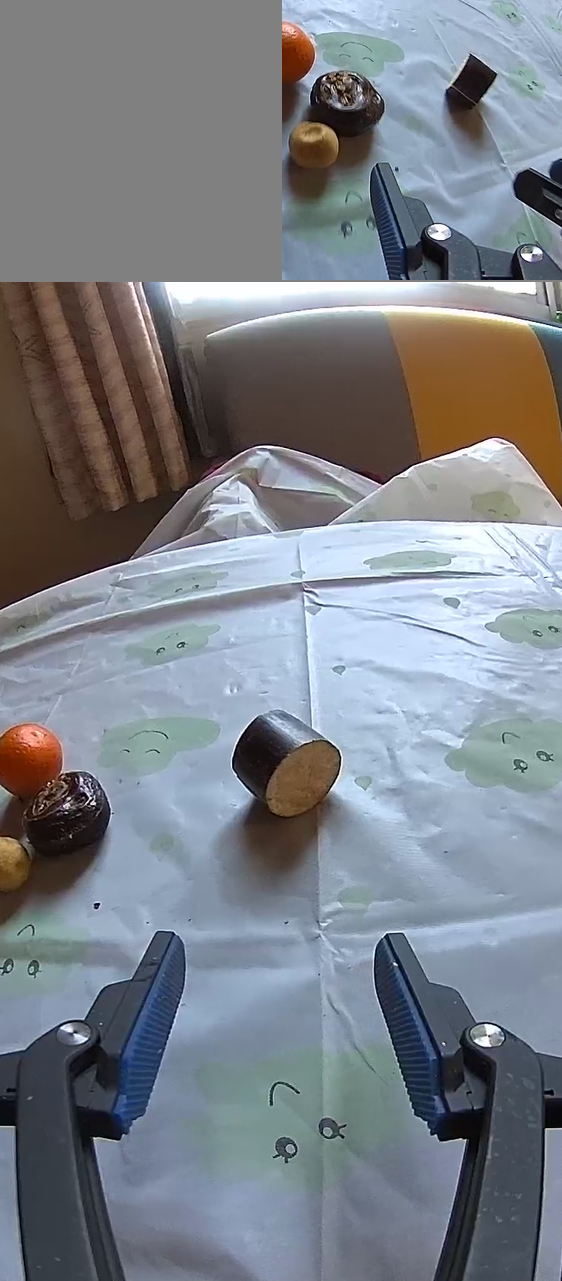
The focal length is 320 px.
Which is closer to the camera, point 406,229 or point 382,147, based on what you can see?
point 406,229

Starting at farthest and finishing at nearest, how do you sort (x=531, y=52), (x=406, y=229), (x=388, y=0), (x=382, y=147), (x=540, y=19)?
(x=540, y=19)
(x=531, y=52)
(x=388, y=0)
(x=382, y=147)
(x=406, y=229)

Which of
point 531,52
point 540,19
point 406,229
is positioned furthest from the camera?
point 540,19

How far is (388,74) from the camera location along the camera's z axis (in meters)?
0.23

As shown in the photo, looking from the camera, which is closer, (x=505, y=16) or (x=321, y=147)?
(x=321, y=147)

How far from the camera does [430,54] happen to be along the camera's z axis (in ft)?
0.85

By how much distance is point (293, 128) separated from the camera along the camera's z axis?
6.72 inches

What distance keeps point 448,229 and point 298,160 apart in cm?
9.7

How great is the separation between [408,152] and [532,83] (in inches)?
7.11

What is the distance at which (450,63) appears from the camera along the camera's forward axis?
0.27 meters

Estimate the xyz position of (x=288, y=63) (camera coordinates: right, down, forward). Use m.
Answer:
(-0.073, -0.042, 0.161)

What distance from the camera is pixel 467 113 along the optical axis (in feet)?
0.80

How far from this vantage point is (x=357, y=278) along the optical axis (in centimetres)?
14.8

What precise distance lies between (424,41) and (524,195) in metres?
0.16

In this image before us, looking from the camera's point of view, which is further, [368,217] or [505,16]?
[505,16]

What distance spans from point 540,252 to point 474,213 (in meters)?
0.12

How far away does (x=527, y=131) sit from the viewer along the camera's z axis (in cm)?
27.1

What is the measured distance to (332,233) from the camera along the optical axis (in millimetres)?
153

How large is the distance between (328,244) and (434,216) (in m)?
0.07

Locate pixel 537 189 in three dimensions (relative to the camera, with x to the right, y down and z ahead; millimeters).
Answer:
(67, 29, 172)

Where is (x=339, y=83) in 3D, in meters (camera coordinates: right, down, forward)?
(-0.047, -0.032, 0.176)

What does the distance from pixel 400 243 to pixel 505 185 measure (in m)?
0.16

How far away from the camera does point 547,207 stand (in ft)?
0.53
